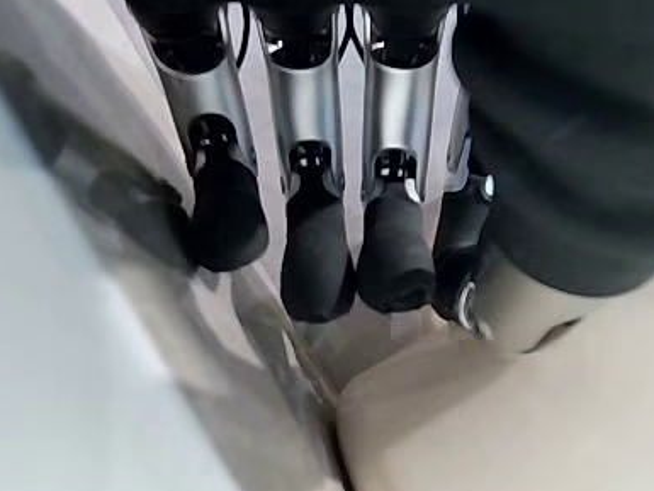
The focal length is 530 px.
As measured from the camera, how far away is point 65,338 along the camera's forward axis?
7.4 centimetres

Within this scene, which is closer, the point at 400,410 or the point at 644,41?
the point at 644,41

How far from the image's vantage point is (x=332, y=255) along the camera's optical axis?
127 millimetres

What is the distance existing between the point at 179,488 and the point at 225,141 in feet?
0.243

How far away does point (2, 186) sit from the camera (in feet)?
0.251

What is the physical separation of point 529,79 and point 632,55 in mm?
12

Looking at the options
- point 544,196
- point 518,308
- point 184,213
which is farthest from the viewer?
point 184,213

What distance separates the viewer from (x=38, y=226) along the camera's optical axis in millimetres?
79

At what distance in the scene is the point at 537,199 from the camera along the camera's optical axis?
0.238ft

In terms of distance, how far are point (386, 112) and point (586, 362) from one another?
2.92 inches

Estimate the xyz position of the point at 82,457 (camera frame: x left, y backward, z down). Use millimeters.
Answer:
(31, -70, 27)

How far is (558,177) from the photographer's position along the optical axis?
67 mm

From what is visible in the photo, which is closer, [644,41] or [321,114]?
[644,41]

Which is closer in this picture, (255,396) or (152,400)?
(152,400)

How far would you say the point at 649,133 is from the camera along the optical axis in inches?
2.20

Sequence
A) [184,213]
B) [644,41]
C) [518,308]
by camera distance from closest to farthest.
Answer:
[644,41], [518,308], [184,213]

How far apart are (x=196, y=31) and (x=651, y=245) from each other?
0.084 meters

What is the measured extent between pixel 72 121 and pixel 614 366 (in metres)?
0.123

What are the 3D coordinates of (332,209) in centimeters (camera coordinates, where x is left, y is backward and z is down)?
(-0.1, -13.4, -0.9)

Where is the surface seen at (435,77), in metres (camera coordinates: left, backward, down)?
(-0.025, -0.120, -0.038)

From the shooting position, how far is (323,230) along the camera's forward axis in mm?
130

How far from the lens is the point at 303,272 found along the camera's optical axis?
0.124 metres

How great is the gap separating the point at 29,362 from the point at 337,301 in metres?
0.069
